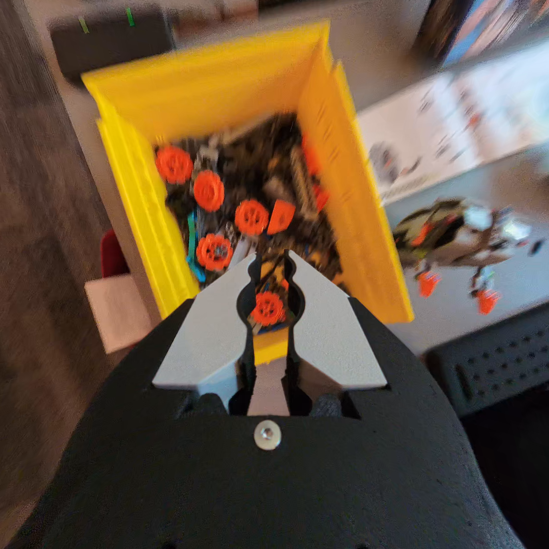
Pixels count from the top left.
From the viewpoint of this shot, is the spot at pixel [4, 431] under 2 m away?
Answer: Yes
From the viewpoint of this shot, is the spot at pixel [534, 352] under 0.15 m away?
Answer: No
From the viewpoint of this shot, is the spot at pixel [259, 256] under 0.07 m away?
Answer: No
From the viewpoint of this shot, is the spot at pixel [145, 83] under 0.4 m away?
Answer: Yes
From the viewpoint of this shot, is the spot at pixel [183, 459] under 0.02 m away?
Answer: No
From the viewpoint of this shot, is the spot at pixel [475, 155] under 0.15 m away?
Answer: No
